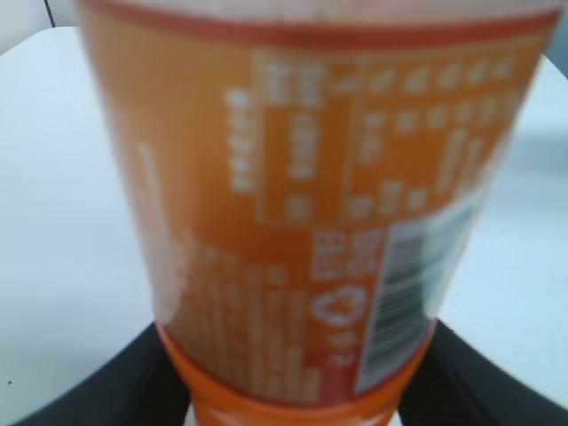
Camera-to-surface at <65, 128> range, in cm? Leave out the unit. 33.5
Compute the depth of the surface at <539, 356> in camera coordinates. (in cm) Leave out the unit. 19.5
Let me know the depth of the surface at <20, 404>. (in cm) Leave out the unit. 17.4
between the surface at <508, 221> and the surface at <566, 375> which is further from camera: surface at <508, 221>
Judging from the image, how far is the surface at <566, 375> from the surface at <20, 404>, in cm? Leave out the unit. 22.6
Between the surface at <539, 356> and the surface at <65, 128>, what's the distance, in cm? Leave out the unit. 33.6
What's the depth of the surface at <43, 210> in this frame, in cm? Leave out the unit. 26.2
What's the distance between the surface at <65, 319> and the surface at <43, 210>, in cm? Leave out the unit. 8.6
